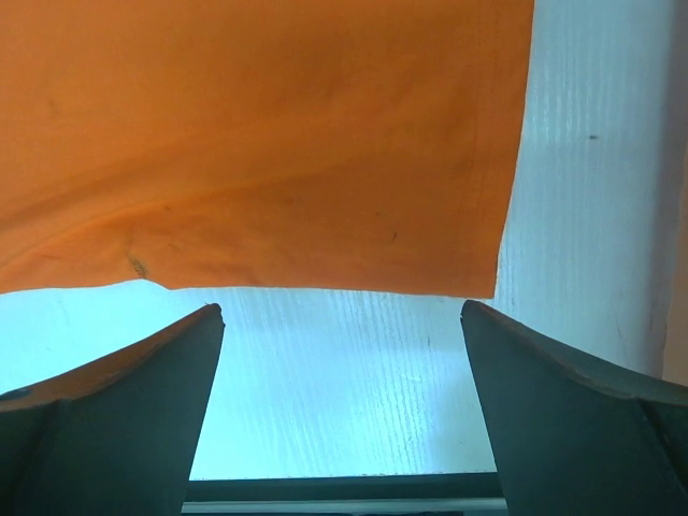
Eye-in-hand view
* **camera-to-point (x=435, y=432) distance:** 23.7 cm
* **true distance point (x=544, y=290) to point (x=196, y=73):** 19.4 cm
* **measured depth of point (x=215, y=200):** 20.8 cm
